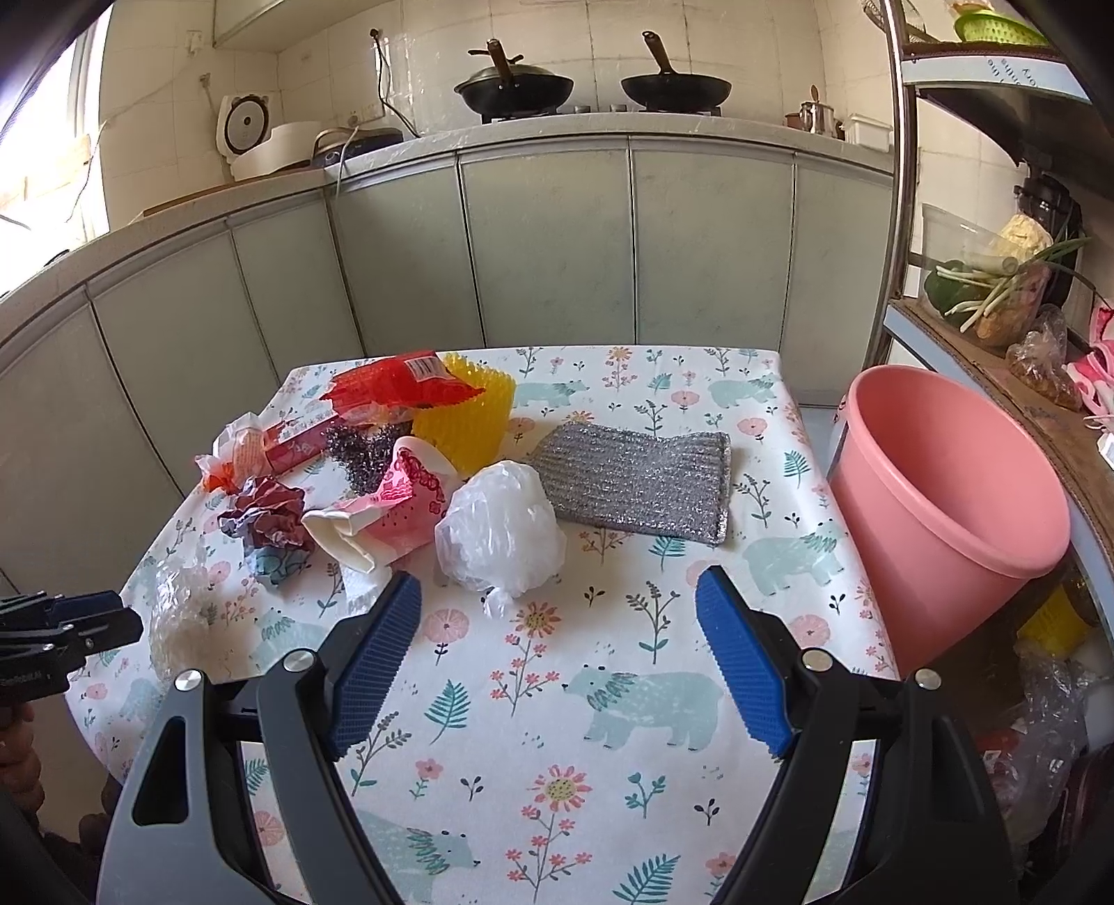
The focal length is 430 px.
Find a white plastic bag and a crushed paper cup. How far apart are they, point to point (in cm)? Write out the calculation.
White plastic bag: pixel (500, 539), depth ~ 17.9 cm
Crushed paper cup: pixel (369, 532), depth ~ 19.8 cm
Difference across the image ~ 7.0 cm
Depth difference = 19.8 - 17.9 = 1.9 cm
Total distance = sqrt(difference across the image**2 + depth difference**2) = sqrt(7.0**2 + 1.9**2) = 7.3 cm
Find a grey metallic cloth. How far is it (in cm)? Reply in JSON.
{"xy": [636, 482], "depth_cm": 25.4}
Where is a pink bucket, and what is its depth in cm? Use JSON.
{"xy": [918, 444], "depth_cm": 30.4}
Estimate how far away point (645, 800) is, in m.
0.121
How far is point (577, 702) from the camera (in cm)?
15.9
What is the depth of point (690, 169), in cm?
76.7
